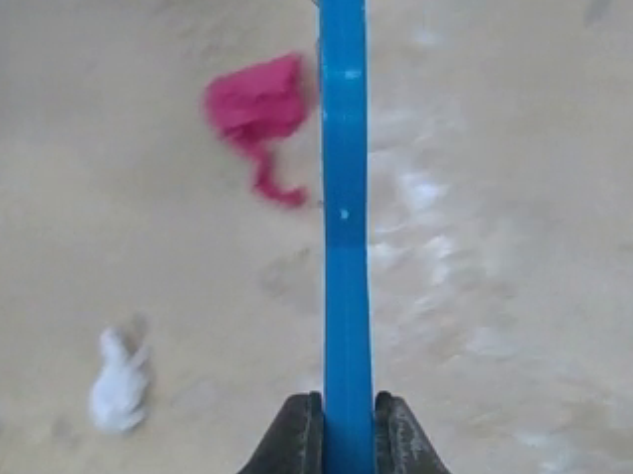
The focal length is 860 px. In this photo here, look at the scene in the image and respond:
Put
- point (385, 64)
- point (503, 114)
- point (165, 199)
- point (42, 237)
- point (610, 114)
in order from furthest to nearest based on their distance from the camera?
point (42, 237)
point (165, 199)
point (385, 64)
point (503, 114)
point (610, 114)

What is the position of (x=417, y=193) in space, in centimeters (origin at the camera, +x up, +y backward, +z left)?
(1.9, -38.9, -4.6)

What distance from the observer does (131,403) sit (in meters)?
0.439

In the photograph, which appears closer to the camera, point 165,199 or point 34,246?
point 165,199

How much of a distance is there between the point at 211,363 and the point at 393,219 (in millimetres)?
119

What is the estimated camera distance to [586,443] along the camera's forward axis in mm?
336

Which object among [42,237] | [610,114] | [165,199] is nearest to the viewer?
[610,114]

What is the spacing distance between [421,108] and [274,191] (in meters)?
0.082

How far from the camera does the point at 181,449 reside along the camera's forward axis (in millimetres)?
432

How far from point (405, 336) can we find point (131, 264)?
0.163m

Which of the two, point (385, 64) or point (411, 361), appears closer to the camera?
point (411, 361)

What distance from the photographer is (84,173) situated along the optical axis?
1.607 ft

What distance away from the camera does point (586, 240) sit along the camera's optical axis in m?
0.349

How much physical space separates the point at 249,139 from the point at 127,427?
16.0 centimetres

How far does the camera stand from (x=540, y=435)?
0.346 meters

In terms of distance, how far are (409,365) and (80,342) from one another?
19.6 cm

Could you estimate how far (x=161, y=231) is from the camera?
457 millimetres

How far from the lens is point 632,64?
351mm

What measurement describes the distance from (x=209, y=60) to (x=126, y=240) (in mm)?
105

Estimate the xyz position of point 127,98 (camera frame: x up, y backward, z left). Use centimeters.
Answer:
(7.5, -48.2, 10.2)

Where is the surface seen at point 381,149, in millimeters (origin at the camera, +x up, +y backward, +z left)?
(40, -401, -31)

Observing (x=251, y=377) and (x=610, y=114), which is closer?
(x=610, y=114)

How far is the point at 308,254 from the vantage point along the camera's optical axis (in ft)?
1.352
